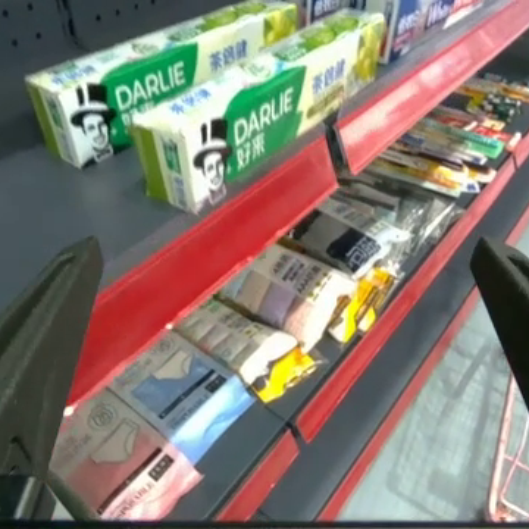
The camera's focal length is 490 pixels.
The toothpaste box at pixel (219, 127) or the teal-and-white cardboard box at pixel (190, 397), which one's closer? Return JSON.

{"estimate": "toothpaste box"}

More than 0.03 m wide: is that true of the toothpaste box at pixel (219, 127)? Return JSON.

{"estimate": true}

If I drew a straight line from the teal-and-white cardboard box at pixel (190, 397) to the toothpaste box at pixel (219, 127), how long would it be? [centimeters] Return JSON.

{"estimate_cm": 43}

